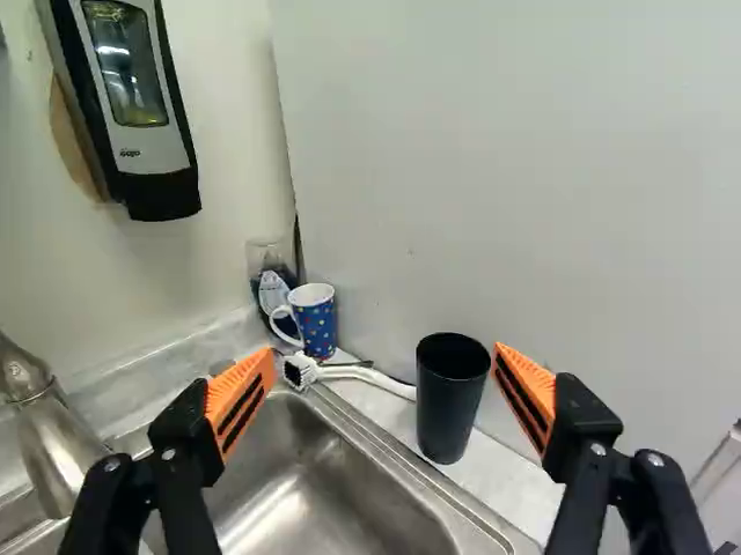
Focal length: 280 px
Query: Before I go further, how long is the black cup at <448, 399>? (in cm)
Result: 18.2 cm
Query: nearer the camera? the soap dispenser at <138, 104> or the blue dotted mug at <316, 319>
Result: The soap dispenser
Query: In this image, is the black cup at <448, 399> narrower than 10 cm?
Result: Yes
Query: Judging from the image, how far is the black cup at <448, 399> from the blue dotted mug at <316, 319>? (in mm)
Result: 291 mm
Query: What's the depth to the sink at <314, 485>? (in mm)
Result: 527 mm
